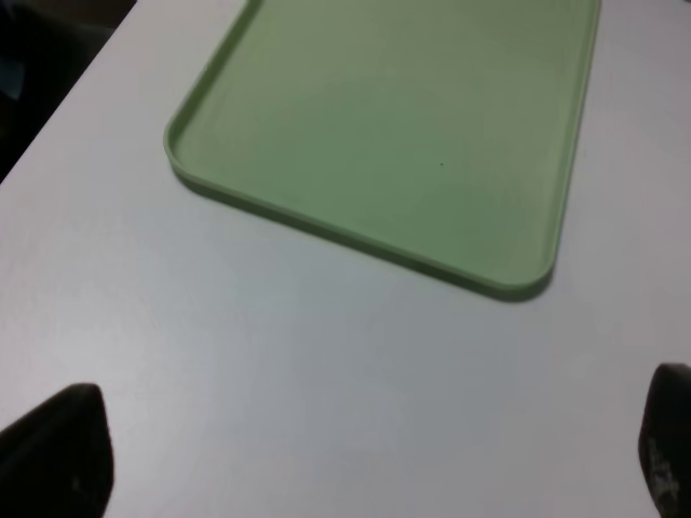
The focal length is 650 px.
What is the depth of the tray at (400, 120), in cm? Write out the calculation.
Actual size ≈ 26.2 cm
Edges: (195, 86), (574, 154)
Apparent size = √((574 - 195)² + (154 - 86)²) = 385 px
Distance = focal length × actual size / apparent size = 650 × 26.2 / 385 = 44.2 cm
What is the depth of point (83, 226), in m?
0.393
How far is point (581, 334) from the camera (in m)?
0.395
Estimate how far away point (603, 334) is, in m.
0.397
